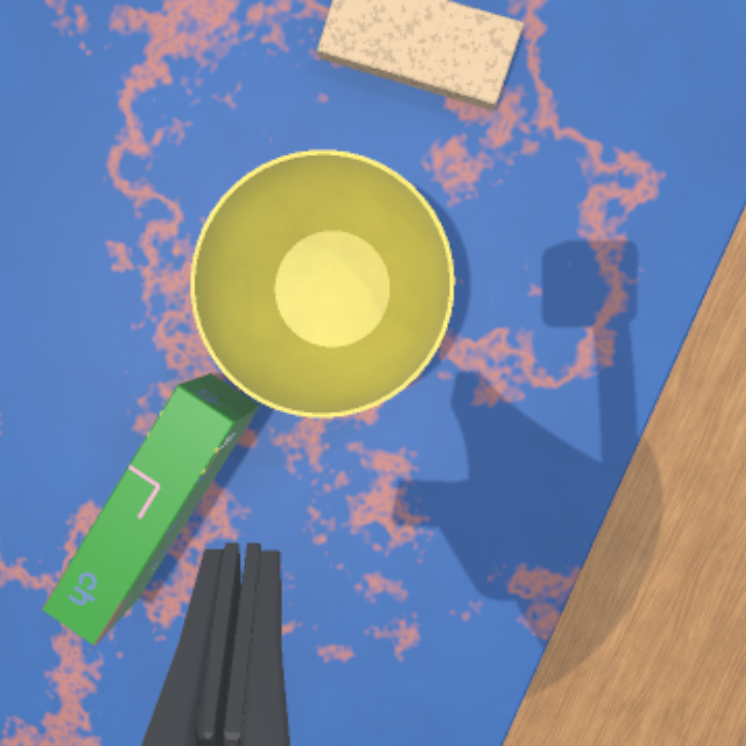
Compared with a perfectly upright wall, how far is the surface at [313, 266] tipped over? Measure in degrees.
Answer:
Approximately 90 deg.
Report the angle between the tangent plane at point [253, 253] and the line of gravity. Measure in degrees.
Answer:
Approximately 33 deg.
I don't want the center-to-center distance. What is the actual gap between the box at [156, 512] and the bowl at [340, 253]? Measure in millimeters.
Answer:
Approximately 14 mm.
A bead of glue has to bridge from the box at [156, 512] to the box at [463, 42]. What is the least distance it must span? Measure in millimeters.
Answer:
Approximately 170 mm.
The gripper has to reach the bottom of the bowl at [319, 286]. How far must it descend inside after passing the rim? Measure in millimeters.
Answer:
Approximately 52 mm.
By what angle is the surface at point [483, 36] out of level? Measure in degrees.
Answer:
Approximately 0 deg.
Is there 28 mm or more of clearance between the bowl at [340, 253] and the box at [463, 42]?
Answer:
Yes.
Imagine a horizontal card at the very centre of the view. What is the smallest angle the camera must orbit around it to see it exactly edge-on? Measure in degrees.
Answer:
Approximately 84 deg.
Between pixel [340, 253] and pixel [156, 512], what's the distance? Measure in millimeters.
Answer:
Approximately 156 mm.
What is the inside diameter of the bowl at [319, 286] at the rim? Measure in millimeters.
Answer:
Approximately 112 mm.
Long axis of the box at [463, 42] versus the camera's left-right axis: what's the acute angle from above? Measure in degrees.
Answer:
Approximately 19 deg.
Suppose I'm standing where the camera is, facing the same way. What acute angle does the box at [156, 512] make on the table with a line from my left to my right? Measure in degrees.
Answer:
Approximately 57 deg.
